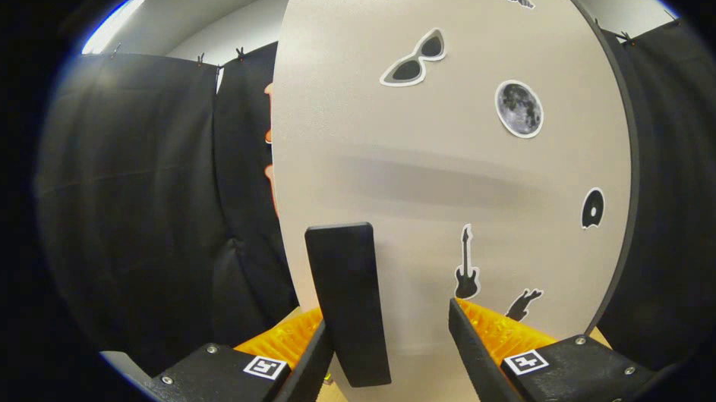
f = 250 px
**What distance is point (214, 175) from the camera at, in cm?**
I'd say 88.9 cm.

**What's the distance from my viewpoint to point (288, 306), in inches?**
Approximately 36.4 in.

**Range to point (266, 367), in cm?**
It's 7.0 cm away.

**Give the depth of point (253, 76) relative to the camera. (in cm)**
Around 84.6 cm.

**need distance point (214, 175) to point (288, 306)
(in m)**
About 0.677 m, straight-line.

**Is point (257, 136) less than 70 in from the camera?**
Yes.

